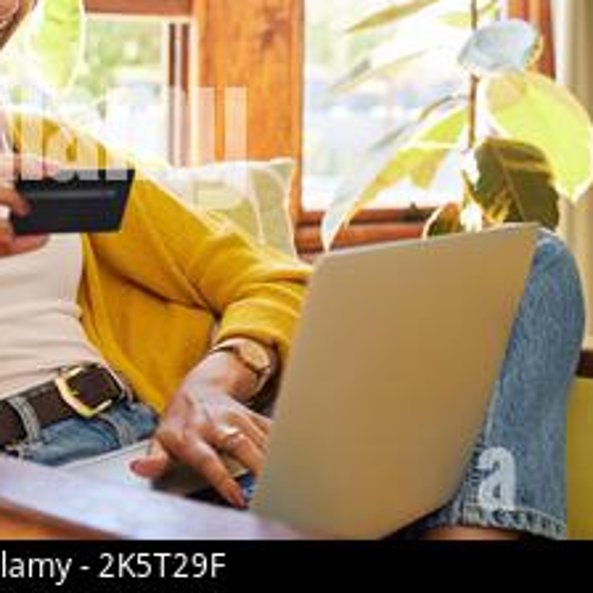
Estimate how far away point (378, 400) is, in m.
0.995
